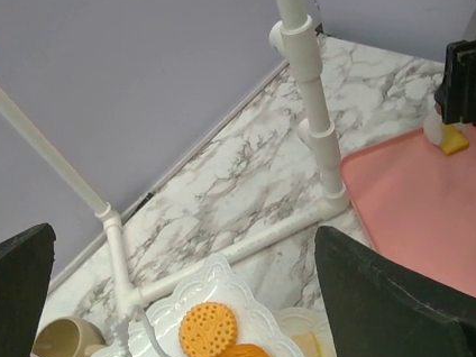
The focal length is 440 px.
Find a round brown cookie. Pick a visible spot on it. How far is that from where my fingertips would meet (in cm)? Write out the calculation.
Where the fingertips would meet: pixel (183, 235), depth: about 14.9 cm
Round brown cookie: pixel (208, 328), depth: about 34.4 cm
Forward = object depth - fingertip depth = 34.4 - 14.9 = 19.5 cm
Right of the fingertips: about 1.0 cm
Down from the fingertips: about 9.8 cm
Total distance = sqrt(forward^2 + right^2 + down^2) = sqrt(19.5^2 + 1.0^2 + 9.8^2) = 21.8 cm
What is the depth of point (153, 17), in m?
0.728
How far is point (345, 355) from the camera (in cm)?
11.9
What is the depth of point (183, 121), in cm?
85.7
